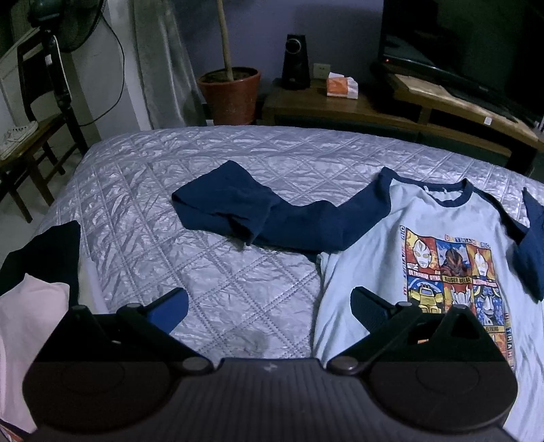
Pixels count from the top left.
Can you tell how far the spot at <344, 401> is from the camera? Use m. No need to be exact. ~0.04m.
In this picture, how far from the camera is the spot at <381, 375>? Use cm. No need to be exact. ~5cm.
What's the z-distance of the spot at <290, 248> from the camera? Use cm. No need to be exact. ~27cm.
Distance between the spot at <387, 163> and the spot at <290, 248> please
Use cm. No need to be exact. ~23cm.
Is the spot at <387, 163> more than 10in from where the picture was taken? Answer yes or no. Yes.
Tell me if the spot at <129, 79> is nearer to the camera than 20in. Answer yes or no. No.
